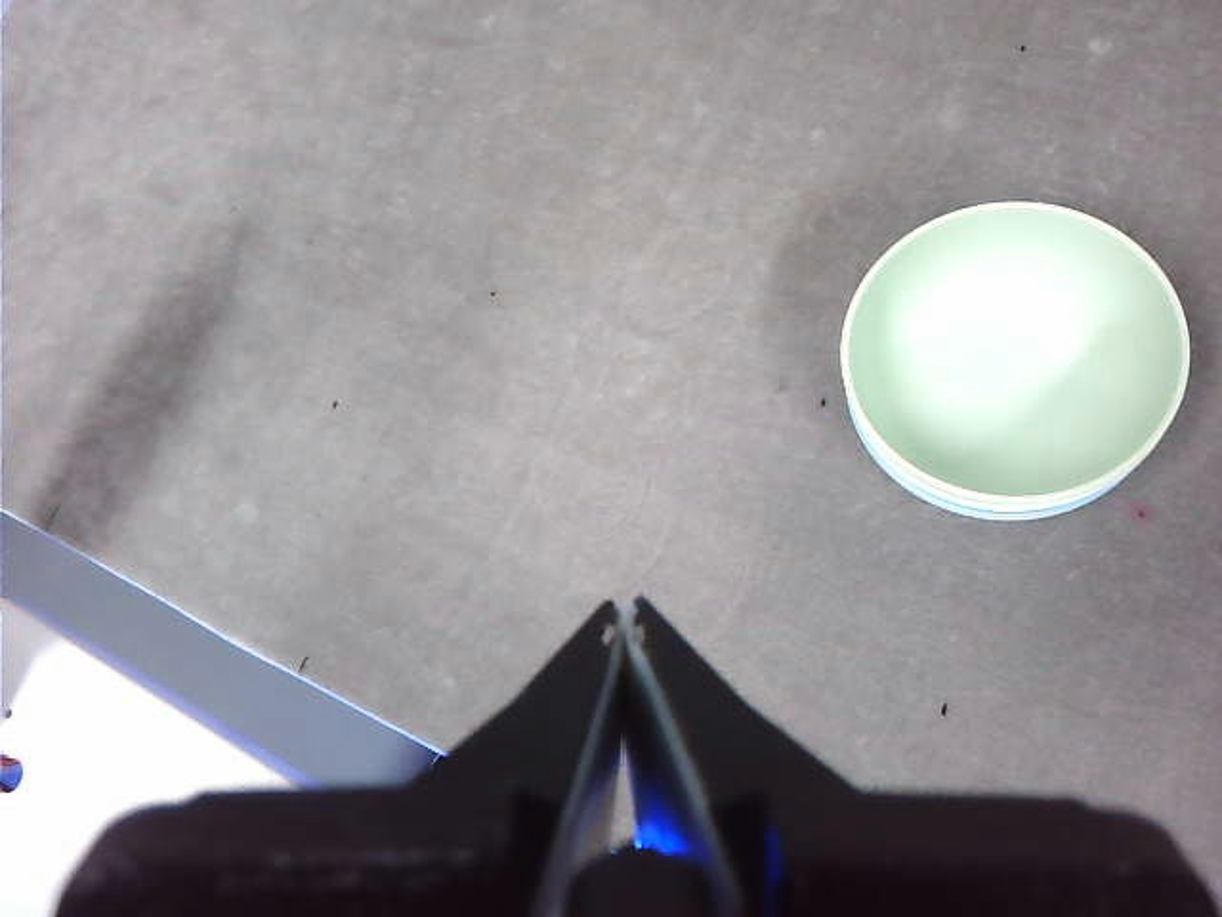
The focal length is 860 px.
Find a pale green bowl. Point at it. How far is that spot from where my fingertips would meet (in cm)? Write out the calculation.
Where the fingertips would meet: at (625, 621), depth ~ 13.4 cm
Pale green bowl: at (1016, 335), depth ~ 43.0 cm
Forward = object depth - fingertip depth = 43.0 - 13.4 = 29.6 cm
Right of the fingertips ~ 19.4 cm
Down from the fingertips ~ -8.6 cm
Distance = sqrt(forward**2 + right**2 + down**2) = sqrt(29.6**2 + 19.4**2 + (-8.6)**2) = 36.4 cm
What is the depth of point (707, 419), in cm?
47.9
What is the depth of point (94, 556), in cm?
54.9
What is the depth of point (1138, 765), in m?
0.385
